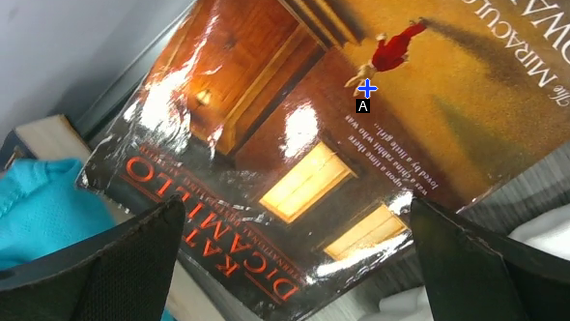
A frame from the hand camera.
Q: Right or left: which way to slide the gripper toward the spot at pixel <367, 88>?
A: right
